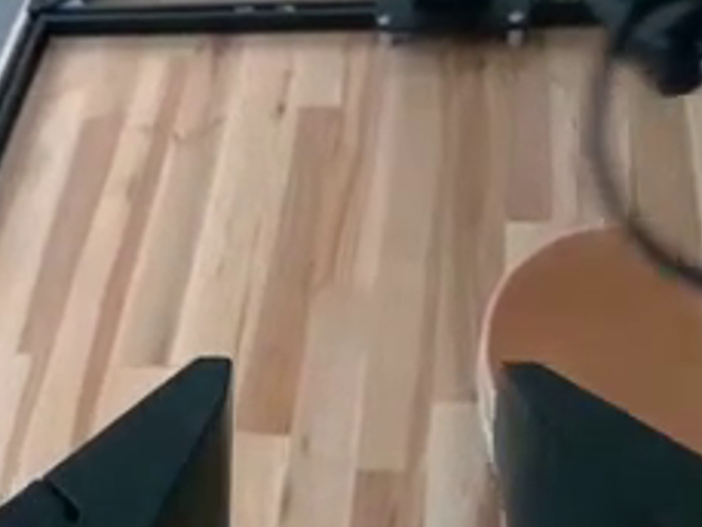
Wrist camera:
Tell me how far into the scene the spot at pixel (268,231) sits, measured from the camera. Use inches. Depth: 29.1 inches.
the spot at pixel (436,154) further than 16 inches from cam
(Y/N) Y
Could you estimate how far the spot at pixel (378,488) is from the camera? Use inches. I'd say 24.1 inches.
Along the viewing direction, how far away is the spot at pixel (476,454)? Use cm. Around 62.0 centimeters.
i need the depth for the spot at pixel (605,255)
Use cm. The camera is 50.2 centimeters from the spot at pixel (605,255).
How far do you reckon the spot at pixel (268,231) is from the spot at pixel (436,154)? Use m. I get 0.143 meters.
